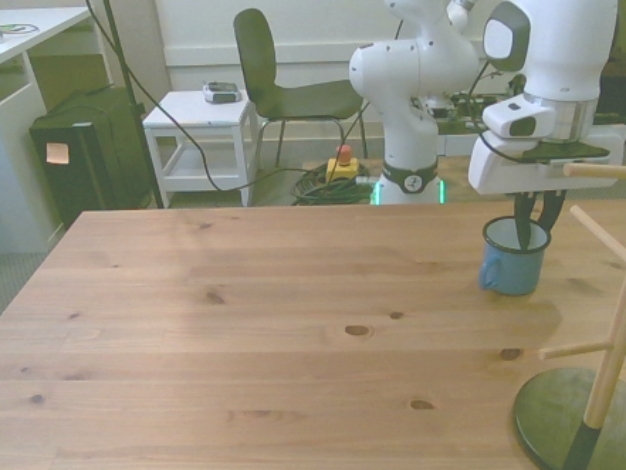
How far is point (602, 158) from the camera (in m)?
0.708
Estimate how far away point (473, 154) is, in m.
0.710
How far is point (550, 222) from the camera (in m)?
0.755
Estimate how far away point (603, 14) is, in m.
0.593
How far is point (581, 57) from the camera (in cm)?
61.2
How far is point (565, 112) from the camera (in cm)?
64.4
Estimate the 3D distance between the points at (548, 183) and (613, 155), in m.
0.088
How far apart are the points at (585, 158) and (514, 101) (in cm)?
11.9
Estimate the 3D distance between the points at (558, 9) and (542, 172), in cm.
19.6
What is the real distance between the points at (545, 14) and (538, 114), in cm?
10.9
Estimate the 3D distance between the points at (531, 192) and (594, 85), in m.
0.151
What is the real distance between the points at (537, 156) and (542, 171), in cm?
2.1
